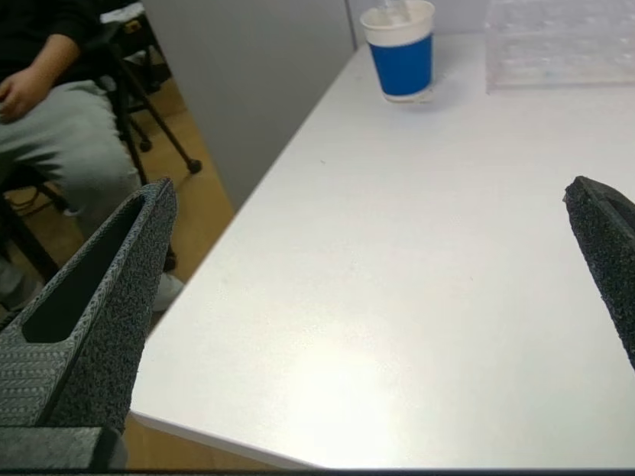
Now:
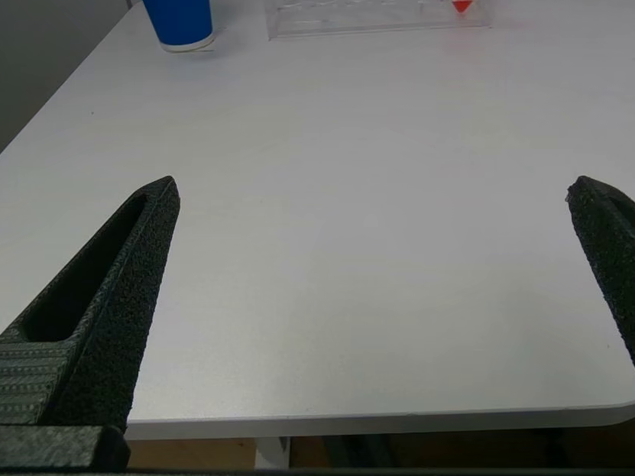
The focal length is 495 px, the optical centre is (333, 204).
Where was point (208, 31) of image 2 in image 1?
[428, 82]
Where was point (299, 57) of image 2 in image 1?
[518, 116]
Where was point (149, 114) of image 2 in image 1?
[370, 169]
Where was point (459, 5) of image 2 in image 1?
out of view
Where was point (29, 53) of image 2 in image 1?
[268, 84]
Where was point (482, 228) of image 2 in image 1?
out of view
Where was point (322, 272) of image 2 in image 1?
[528, 369]
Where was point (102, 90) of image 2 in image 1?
[331, 139]
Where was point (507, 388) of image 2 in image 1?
out of view
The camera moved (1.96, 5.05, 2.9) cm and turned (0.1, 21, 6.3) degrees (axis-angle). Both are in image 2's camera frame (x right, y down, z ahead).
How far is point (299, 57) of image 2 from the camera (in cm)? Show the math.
In image 1: (518, 116)
Lens distortion: small
Without the rotation = (518, 116) rotated by (-0.1, -21, -6.3) degrees = (319, 113)
Parallax in y = 113 - 57 = 56 px
Pixels from centre = 113 - 204 = -91 px
Depth = (focal length * move down - pixels from centre * move ahead) / parallax = (495 * 5.05 - (-91) * 2.9) / 56 = (2499.75 - (-263.9)) / 56 = 2763.65 / 56 = 49.4 cm
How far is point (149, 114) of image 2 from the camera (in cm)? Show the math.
In image 1: (370, 169)
Lens distortion: small
Without the rotation = (370, 169) rotated by (-0.1, -21, -6.3) degrees = (180, 175)
Parallax in y = 175 - 114 = 61 px
Pixels from centre = 175 - 204 = -29 px
Depth = (focal length * move down - pixels from centre * move ahead) / parallax = (495 * 5.05 - (-29) * 2.9) / 61 = (2499.75 - (-84.1)) / 61 = 2583.85 / 61 = 42.4 cm
